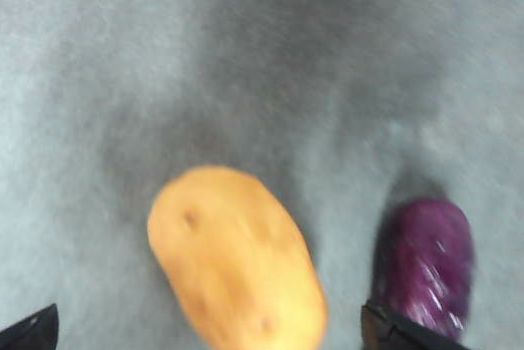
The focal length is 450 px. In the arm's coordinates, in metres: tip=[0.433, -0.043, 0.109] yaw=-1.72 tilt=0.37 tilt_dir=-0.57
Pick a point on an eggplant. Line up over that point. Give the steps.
Eggplant: pixel (419, 280)
Where the gripper would land: (192, 292)
Offset right in the image ≈ 0.105 m
Offset up in the image ≈ 0.001 m
Image right, in the arm's axes = (cos(yaw), sin(yaw)) = (cos(-1.72), sin(-1.72)) = (-0.149, -0.989)
Image up, in the arm's axes = (-sin(yaw), cos(yaw)) = (0.989, -0.149)
Move = offset right × image right + offset up × image up = 0.105 × (-0.149, -0.989) + 0.001 × (0.989, -0.149) = (-0.015, -0.104) m
Target = tip + move = (0.433, -0.043) + (-0.015, -0.104) = (0.418, -0.147) m
Distance to move = √((-0.015)² + (-0.104)²) = 0.105 m
Lined up before the move (within 0.02 m)? 0.105 ≥ 0.02, so no
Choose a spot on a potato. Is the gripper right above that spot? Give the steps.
Potato: pixel (235, 272)
Where the gripper would land: (192, 292)
Offset right in the image ≈ 0.016 m
Offset up in the image ≈ 0.008 m
Image right, in the arm's axes = (cos(yaw), sin(yaw)) = (cos(-1.72), sin(-1.72)) = (-0.149, -0.989)
Image up, in the arm's axes = (-sin(yaw), cos(yaw)) = (0.989, -0.149)
Move = offset right × image right + offset up × image up = 0.016 × (-0.149, -0.989) + 0.008 × (0.989, -0.149) = (0.006, -0.017) m
Target = tip + move = (0.433, -0.043) + (0.006, -0.017) = (0.439, -0.060) m
Distance to move = √(0.006² + (-0.017)²) = 0.018 m
Lined up (within 0.02 m)? 0.018 < 0.02, so yes
